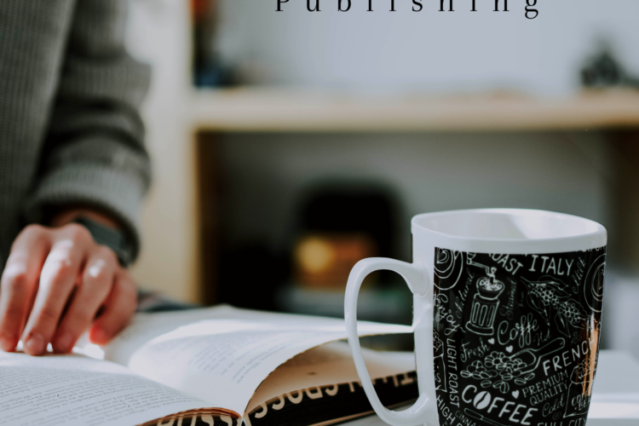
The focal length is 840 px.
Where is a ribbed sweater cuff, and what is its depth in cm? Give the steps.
Position in the image: (91, 194)
Endpoints: (37, 187), (140, 202)
Span in pixels = √((140 - 37)² + (202 - 187)²) = 104 px
Physical span ≈ 8.3 cm
Depth = focal length × physical span / span in pixels = 840 × 8.3 / 104 = 67.0 cm
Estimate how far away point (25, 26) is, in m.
0.660
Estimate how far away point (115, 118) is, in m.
0.748
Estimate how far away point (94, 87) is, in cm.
73.8
